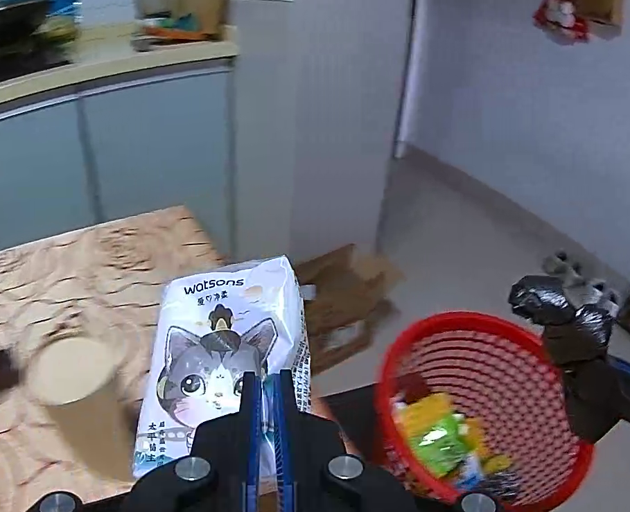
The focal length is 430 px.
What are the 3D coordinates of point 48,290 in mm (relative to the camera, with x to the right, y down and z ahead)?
(-251, 30, 348)

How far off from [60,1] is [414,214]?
166.8 centimetres

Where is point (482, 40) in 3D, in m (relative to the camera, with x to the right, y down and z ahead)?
(0.841, -1.044, 1.779)

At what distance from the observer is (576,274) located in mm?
1558

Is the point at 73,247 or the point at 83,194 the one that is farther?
the point at 83,194

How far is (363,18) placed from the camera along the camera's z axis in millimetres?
814

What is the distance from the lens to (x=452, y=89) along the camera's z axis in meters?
2.045

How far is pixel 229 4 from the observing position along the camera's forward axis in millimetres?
898

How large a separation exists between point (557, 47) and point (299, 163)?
1.437m

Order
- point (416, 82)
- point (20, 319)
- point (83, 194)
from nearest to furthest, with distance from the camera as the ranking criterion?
point (20, 319)
point (83, 194)
point (416, 82)

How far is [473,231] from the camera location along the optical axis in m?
1.862

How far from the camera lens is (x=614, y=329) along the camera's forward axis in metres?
1.399

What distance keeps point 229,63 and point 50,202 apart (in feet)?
1.812

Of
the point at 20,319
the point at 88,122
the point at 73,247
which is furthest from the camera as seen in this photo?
the point at 88,122

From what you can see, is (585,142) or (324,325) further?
(585,142)

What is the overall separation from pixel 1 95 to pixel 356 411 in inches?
34.98

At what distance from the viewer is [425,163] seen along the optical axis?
92.77 inches

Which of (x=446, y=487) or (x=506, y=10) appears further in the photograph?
(x=506, y=10)

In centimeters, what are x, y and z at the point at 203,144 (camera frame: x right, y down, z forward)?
(-28.2, -29.1, 105.1)

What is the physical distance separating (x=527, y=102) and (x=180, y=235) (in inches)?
73.23

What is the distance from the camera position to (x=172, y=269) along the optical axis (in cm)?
39.3

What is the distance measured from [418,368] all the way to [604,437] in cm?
110.1

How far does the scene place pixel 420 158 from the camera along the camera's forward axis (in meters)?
2.379
